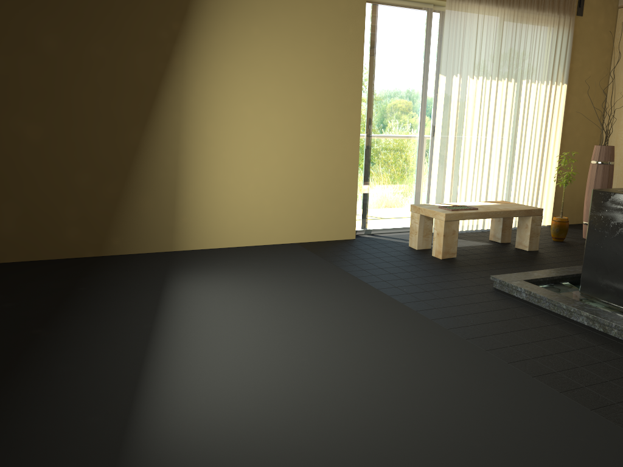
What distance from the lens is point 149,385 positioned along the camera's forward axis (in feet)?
7.56

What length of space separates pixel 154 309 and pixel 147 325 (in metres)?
0.25

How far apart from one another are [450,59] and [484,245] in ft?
6.12

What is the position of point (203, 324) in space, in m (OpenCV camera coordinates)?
(-0.60, 0.55, 3.01)

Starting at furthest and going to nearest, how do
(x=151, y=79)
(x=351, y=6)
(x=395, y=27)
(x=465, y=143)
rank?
(x=465, y=143) > (x=395, y=27) > (x=351, y=6) > (x=151, y=79)

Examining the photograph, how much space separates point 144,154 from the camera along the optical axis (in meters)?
4.38

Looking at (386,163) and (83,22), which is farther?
(386,163)

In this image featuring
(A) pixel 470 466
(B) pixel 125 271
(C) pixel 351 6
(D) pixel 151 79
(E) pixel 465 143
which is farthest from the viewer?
(E) pixel 465 143

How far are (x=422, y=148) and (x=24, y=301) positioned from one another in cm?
396

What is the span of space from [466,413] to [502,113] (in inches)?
170

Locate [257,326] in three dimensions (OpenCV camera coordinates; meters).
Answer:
(-0.30, 0.56, 3.00)

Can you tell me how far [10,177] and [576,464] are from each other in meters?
4.01

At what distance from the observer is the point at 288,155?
16.0 feet

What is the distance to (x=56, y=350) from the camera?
262cm

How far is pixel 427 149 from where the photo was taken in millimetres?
5720

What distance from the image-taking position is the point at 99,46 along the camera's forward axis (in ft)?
13.5

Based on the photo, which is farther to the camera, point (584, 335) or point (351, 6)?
point (351, 6)

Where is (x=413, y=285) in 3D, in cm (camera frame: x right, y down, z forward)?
(73, 43, 385)

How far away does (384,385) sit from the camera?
2.37 meters

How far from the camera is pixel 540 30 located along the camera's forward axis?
5.73 m

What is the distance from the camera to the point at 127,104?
168 inches

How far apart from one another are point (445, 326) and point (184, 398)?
1563 mm
